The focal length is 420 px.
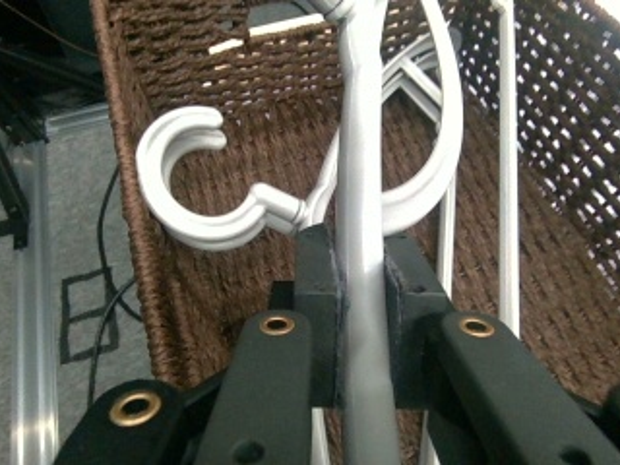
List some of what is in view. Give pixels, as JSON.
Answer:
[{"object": "white plastic hanger", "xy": [359, 241]}]

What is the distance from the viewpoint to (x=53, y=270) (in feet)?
3.094

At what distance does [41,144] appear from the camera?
110.2 cm

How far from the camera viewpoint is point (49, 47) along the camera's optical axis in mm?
1100

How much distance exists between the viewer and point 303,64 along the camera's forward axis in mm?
322

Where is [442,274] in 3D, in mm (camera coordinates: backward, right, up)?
(-275, 87, -27)

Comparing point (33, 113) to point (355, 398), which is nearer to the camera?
point (355, 398)

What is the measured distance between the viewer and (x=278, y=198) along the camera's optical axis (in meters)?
0.205

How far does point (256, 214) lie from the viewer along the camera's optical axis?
7.96 inches

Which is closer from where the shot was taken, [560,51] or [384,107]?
[560,51]

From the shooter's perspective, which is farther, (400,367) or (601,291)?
(601,291)

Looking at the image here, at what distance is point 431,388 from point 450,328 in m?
0.013

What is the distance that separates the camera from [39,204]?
1.024 meters

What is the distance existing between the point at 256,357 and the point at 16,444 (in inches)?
38.35

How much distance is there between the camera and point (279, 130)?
33.4 cm

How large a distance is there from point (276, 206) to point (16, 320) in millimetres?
932

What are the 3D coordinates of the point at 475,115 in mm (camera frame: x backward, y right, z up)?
(-341, 135, 96)

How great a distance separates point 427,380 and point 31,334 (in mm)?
1015
